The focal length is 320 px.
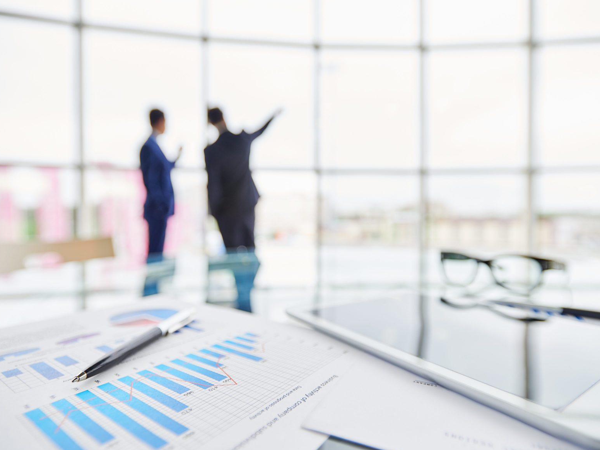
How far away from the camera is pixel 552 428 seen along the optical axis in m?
0.20

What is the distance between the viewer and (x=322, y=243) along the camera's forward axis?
3.42m

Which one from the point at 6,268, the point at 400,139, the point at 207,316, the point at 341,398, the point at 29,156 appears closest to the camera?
the point at 341,398

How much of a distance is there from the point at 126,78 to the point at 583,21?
4365 millimetres

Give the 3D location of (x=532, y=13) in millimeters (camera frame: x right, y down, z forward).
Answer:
(2209, -2004, 3025)

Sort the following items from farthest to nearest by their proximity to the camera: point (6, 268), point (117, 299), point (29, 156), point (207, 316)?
1. point (29, 156)
2. point (6, 268)
3. point (117, 299)
4. point (207, 316)

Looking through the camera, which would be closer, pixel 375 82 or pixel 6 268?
pixel 6 268

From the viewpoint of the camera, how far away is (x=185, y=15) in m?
3.01

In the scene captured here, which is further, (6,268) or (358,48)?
(358,48)

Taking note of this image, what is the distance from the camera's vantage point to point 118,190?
3.12 m

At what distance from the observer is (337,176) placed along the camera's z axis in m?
3.28

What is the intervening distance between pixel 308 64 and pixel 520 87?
2105 millimetres

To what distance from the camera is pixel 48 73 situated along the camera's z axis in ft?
9.10

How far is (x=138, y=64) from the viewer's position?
3.01 metres

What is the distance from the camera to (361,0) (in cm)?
330

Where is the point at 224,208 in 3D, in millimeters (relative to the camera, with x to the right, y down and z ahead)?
(-556, -118, 2345)

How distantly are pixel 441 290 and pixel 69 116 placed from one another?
326cm

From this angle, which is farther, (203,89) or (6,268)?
(203,89)

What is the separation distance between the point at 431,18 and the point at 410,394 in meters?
3.80

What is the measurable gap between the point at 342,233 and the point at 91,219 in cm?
244

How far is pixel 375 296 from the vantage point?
0.57 m

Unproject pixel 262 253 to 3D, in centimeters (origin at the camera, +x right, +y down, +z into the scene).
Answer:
(-16, 13, 139)

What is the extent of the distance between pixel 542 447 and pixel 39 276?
1.32 m
